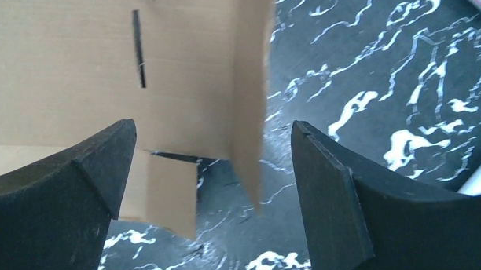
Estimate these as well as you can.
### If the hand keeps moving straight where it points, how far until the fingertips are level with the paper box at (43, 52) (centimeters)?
About 9.0cm.

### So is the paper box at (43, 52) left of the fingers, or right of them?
Left.

